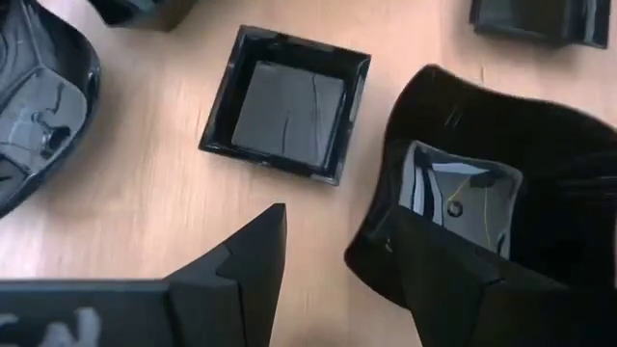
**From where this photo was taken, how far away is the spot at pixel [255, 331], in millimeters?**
72

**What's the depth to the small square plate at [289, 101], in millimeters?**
150

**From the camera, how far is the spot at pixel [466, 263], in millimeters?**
67

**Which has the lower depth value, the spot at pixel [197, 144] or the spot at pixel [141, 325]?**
spot at pixel [141, 325]

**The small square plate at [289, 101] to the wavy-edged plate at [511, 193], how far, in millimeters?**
107

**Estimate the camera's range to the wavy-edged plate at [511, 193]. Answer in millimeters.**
135

